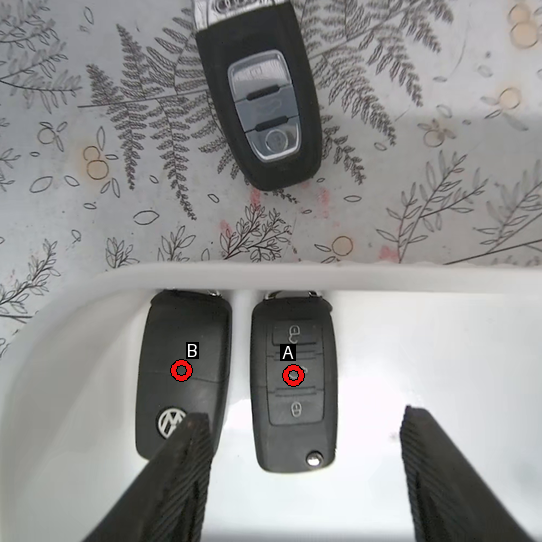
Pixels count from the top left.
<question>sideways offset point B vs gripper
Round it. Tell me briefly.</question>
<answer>Looks like 5 centimetres to the left.</answer>
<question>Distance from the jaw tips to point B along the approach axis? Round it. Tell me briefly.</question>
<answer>4 centimetres ahead.</answer>
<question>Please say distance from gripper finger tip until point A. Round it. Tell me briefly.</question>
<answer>Estimated at 4 centimetres.</answer>
